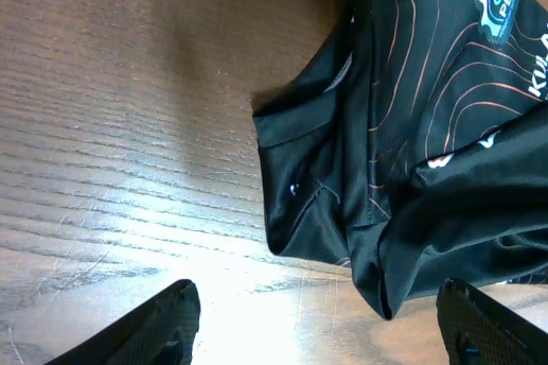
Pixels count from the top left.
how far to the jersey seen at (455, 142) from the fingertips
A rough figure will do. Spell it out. one hundred forty-nine millimetres
